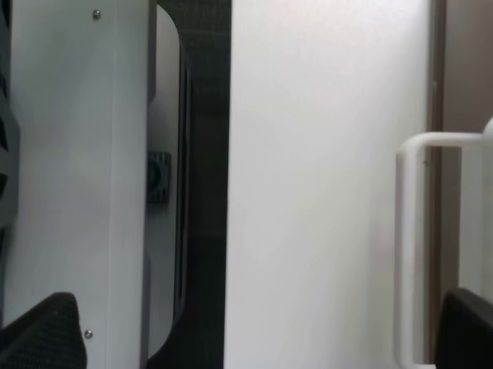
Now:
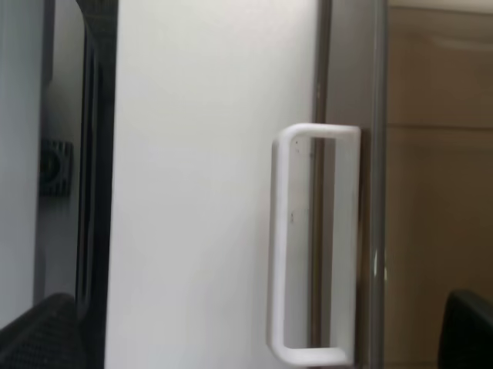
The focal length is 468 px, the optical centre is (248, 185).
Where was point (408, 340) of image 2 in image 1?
out of view
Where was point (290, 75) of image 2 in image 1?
[401, 81]
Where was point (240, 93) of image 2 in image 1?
[350, 102]
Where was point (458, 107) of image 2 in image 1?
out of view
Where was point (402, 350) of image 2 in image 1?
out of view
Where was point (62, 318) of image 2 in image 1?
on the gripper
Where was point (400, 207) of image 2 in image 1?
out of view
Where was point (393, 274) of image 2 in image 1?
out of view
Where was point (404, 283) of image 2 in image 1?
out of view
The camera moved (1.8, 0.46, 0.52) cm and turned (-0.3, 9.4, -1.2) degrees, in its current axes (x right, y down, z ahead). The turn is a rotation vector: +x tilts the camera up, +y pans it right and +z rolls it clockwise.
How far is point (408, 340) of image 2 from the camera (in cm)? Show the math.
Match in image 1: out of view, so can't triangulate
Depth ≈ 27.0 cm
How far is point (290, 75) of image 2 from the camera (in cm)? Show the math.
Match in image 1: (401, 81)
Lens distortion: small
With the camera's turn undone = (401, 81) rotated by (0.3, -9.4, 1.2) degrees = (322, 85)
Parallax in x = 322 - 290 = 32 px
Pixels from centre = 322 - 248 = 74 px
Depth = (focal length · move right - pixels from centre · move ahead) / parallax = (468 · 1.8 - 74 · 0.52) / 32 = (842.4 - 38.48) / 32 = 803.92 / 32 = 25.1 cm
